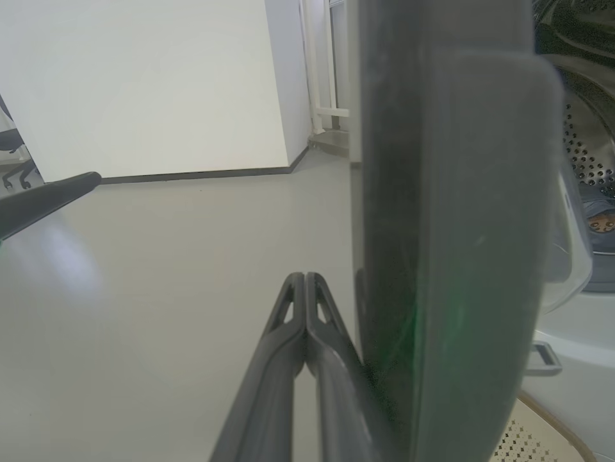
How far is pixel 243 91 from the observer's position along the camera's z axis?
1.736m

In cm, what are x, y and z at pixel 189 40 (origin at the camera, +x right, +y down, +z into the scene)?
(-61.8, -99.0, 166.6)

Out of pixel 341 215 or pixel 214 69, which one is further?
pixel 214 69

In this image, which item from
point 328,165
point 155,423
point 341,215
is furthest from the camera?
point 328,165

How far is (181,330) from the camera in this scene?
82.7 cm

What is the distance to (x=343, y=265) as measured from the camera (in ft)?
3.425

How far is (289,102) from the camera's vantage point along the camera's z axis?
1.870 m

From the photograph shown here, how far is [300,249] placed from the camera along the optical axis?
1169 mm

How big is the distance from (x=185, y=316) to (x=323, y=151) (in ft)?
5.529

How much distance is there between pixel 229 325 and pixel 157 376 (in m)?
0.214

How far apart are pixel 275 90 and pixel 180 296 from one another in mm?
1232

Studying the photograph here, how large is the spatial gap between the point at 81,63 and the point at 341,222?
1.617 metres

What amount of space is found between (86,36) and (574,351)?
2211 millimetres

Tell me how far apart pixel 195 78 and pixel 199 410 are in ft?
5.562

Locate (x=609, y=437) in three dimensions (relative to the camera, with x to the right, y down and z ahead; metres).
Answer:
(0.333, 0.226, 0.320)

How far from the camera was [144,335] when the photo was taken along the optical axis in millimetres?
820

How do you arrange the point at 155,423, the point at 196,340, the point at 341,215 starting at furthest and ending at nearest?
the point at 341,215
the point at 196,340
the point at 155,423

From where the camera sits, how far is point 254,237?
51.11 inches

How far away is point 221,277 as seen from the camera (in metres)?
1.054

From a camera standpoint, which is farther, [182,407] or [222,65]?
[222,65]

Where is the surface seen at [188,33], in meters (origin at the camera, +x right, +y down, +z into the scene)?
(-0.616, -1.017, 1.651)

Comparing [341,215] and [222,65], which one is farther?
[222,65]

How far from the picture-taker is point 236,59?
5.502 ft
